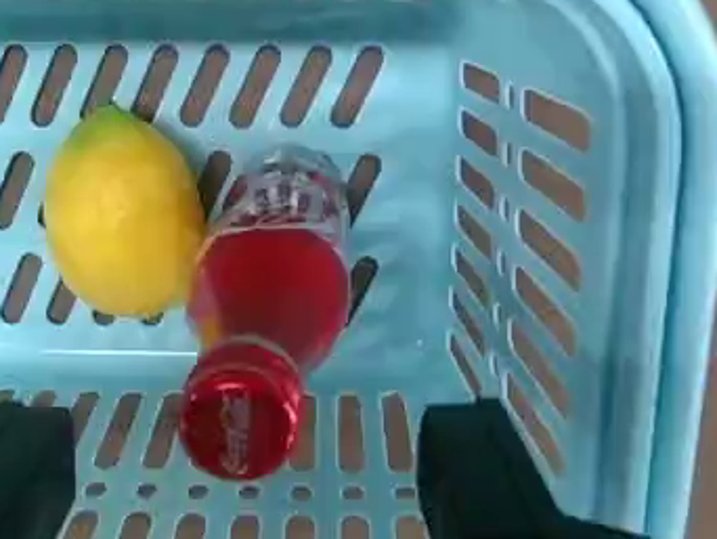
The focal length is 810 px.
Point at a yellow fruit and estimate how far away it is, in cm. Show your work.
Location: (124, 212)
Edges: (109, 315), (138, 116)
Span in the image = √((138 − 109)² + (315 − 116)²) = 201 px
True span ≈ 8.0 cm
Distance = focal length × true span ÷ span in the image = 810 × 8.0 ÷ 201 = 32.2 cm
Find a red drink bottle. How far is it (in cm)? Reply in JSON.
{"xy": [254, 294], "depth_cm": 22.4}
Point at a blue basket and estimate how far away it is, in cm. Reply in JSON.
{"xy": [676, 177], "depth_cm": 17.3}
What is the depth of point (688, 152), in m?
0.172
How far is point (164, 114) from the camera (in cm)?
35.4
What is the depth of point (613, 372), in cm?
19.6
